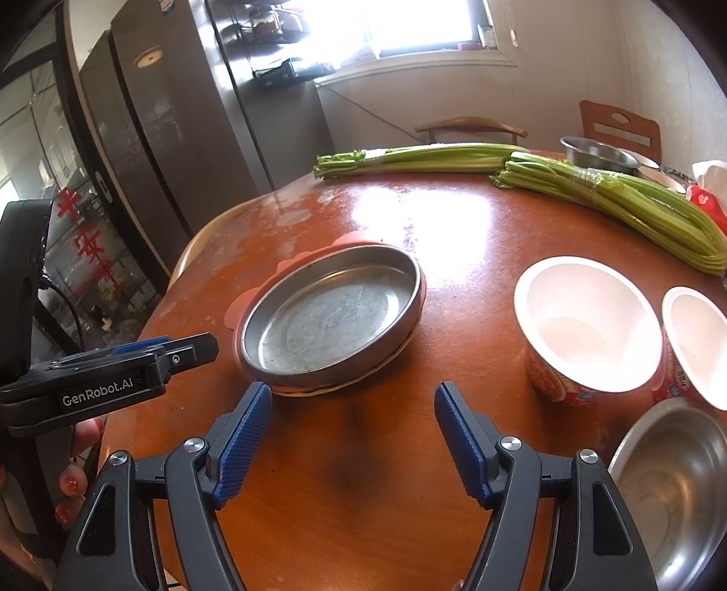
Distance between point (356, 401) and point (260, 281) please
Give it in centimetres.
Approx. 20.0 centimeters

Can you tell how far point (536, 415) is from the camera? Give it in centimetres.
Approx. 14.6 centimeters

Which has the larger distance to the camera, point (198, 422) or point (260, 281)?
Point (260, 281)

What's the camera depth reading for point (492, 134)? Give it in centimetres.
Approx. 101.2 centimeters

Identify whichever of point (308, 256) and point (596, 272) lies farther from the camera.
Point (308, 256)

